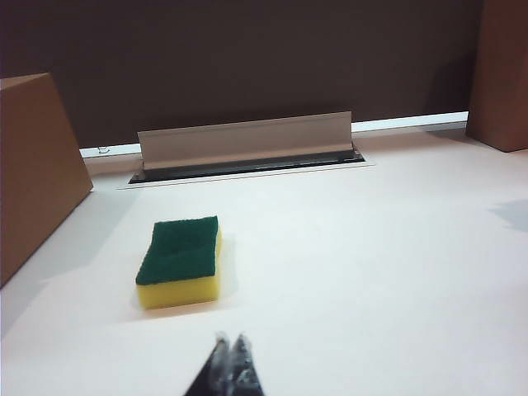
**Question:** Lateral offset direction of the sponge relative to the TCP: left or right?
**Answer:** left

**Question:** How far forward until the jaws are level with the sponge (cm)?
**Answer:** 18.3

